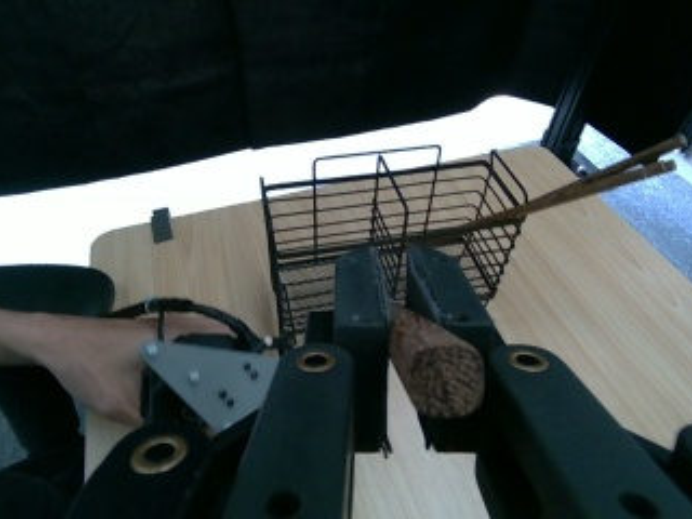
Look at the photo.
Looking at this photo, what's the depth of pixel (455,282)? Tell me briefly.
That's 9.3 cm.
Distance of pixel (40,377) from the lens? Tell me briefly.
The depth is 49.4 cm.
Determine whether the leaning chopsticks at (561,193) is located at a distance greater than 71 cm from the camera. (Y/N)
N.
